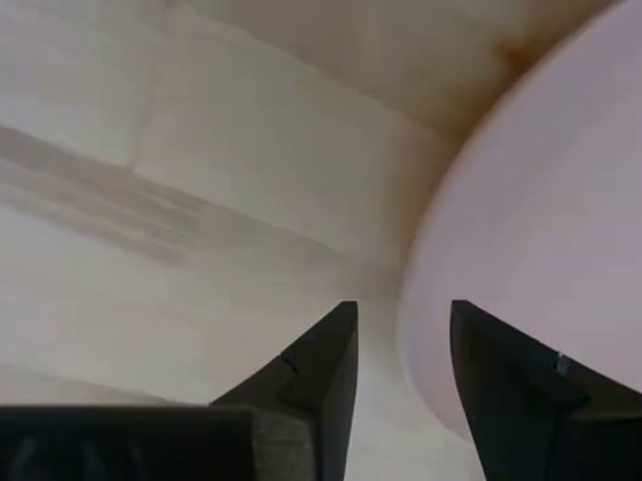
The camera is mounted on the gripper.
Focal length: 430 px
**In terms of depth, which comes first from the camera: the spot at <100, 372> or the spot at <68, 98>? Reply in plain English.**
Comparing the spot at <100, 372> with the spot at <68, 98>, the nearer to the camera is the spot at <68, 98>.

**Depth to the spot at <55, 134>, please. Reply in plain English.**
The camera sees the spot at <55, 134> at a depth of 12.4 cm.

**Compute the depth of the spot at <240, 91> in camera coordinates. Reply in plain English.**
Looking through the camera, the spot at <240, 91> is about 12.0 cm away.

**Estimate how far from the lens the spot at <447, 35> is. Reply in plain English.**
The depth at the spot at <447, 35> is 11.4 cm.

**I want to know how far the spot at <511, 311> is from the camera. Reply in plain English.**
Relative to the camera, the spot at <511, 311> sits at a depth of 16.6 cm.

**What's the distance from my viewpoint to the spot at <565, 420>? Reply in plain English.**
From the lens, the spot at <565, 420> is about 5.3 cm away.

**How far are the spot at <100, 372> and the spot at <55, 134> from each other? Reply in plain English.**
Measured point to point, the spot at <100, 372> and the spot at <55, 134> are 10.2 cm apart.

